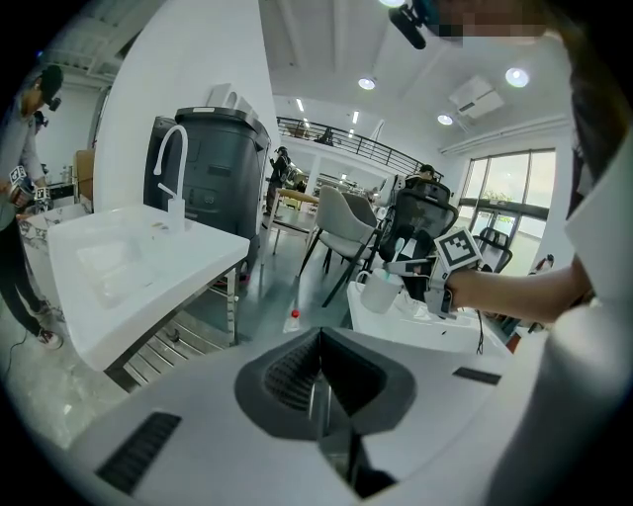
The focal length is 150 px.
I'm trying to tell which is farther from the camera, pixel <295, 117> or pixel <187, 231>. Pixel <295, 117> is deeper.
When you look at this photo, can you tell me which of the two, pixel <245, 225> or the cup at <378, 294>, is positioned farther away from the camera that took it? Looks like pixel <245, 225>.
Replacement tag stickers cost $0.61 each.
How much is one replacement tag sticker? $0.61 each
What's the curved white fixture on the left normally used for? Dispensing water into the sink
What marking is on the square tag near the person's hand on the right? It has a black and white blocky marker pattern, like a fiducial tag.
Are the camera and pixel <381, 284> more than 10 centimetres apart? Reply YES or NO. YES
Guess how far pixel <455, 277> is from the lens. The camera is 19.9 centimetres from pixel <455, 277>.
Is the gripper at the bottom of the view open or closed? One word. Open
